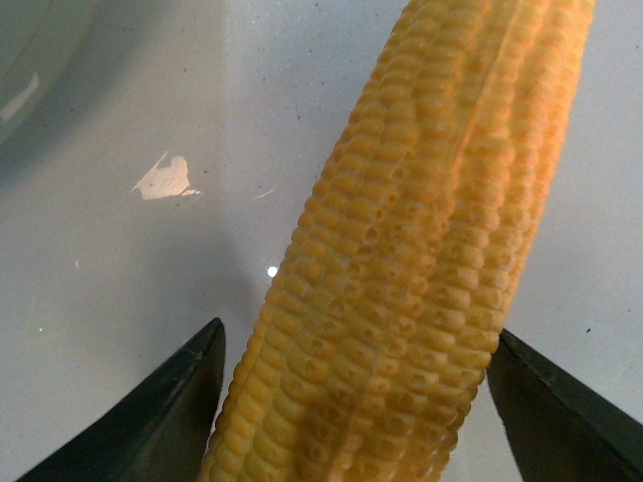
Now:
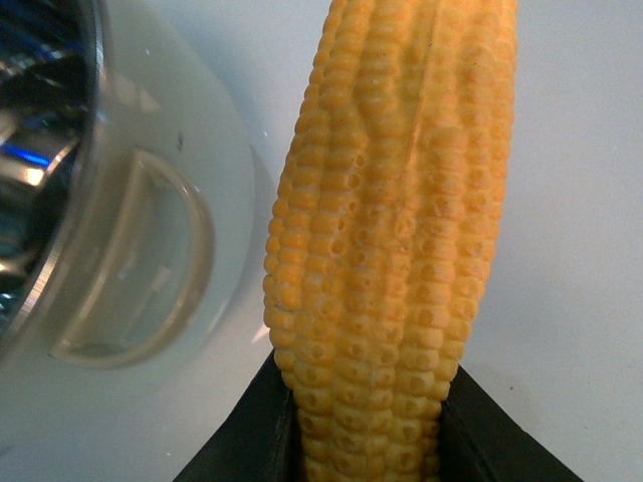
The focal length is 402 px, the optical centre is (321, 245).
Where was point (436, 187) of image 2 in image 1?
moved
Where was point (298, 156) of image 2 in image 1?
moved
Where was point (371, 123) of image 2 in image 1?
moved
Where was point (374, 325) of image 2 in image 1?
moved
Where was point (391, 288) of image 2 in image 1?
moved
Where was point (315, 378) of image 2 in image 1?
moved
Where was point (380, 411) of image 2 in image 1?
moved
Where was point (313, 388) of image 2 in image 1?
moved
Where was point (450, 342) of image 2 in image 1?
moved
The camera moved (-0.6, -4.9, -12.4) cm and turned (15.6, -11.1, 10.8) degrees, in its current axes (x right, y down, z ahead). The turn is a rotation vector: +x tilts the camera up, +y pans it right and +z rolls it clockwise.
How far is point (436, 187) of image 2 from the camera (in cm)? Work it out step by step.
Match in image 1: it moved, so can't triangulate
Estimated depth ≈ 6.8 cm
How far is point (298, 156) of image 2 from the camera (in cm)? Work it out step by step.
Match in image 1: it moved, so can't triangulate
Estimated depth ≈ 7.7 cm
